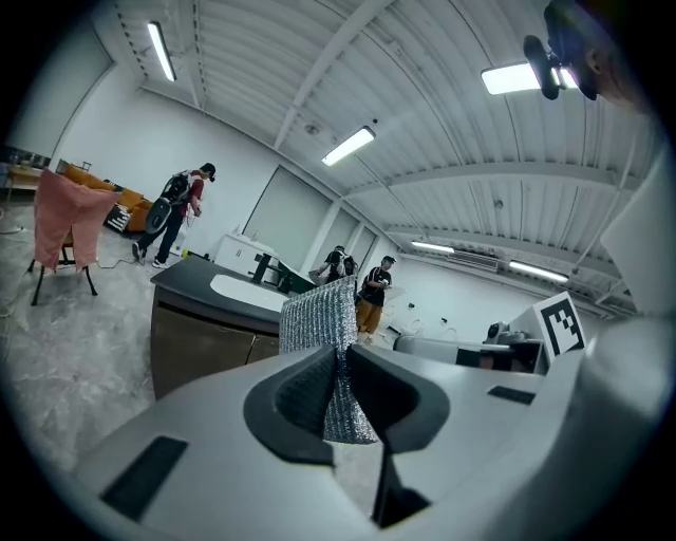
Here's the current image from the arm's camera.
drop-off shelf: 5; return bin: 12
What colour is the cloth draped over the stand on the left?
The cloth is a pinkish red.
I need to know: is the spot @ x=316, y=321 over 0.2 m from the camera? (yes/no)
No.
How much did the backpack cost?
Can't tell from the photo.
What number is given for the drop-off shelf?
It's 5.
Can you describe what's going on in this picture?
A gripper holds a shiny silver, textured item in a white room with a dark-topped desk, a few people in caps and a pink cloth draped over a stand.
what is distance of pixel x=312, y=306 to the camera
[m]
0.13
